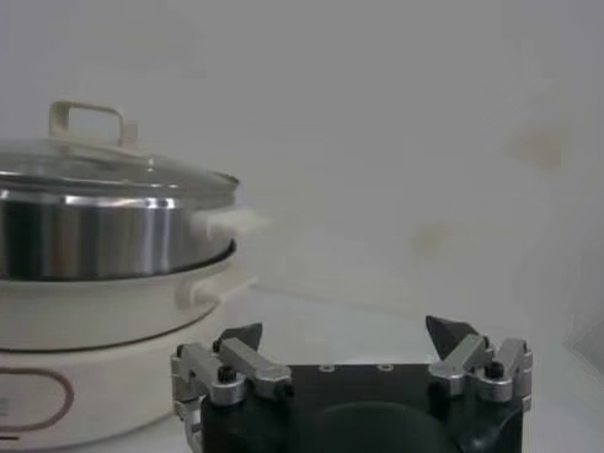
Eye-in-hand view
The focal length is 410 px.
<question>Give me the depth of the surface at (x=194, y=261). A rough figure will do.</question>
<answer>about 0.36 m</answer>
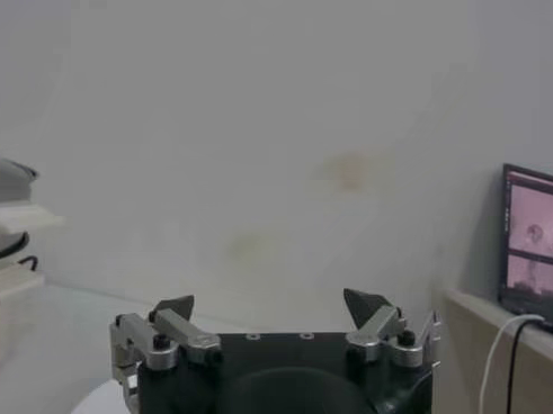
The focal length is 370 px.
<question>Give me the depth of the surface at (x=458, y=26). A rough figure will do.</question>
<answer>about 0.70 m</answer>
